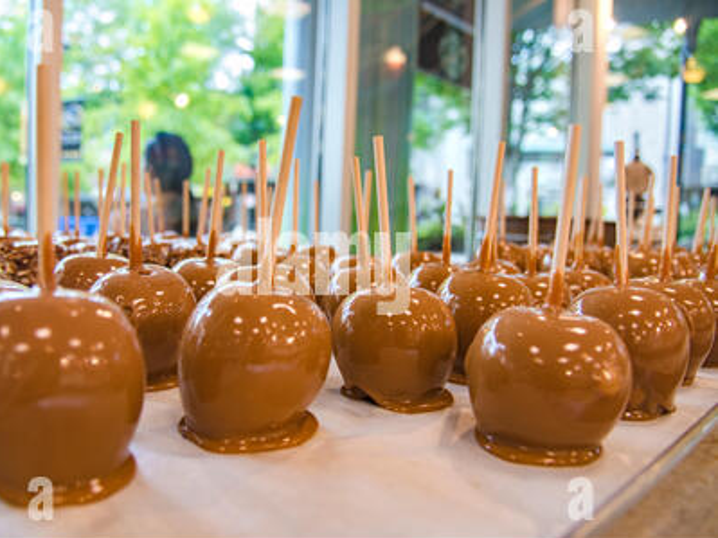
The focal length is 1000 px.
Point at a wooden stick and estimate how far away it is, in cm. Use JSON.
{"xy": [47, 171], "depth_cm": 39.5}
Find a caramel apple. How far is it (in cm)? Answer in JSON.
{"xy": [45, 371], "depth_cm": 39.3}
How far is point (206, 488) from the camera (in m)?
0.429
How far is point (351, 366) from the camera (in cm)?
56.8
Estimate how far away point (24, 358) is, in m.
0.392
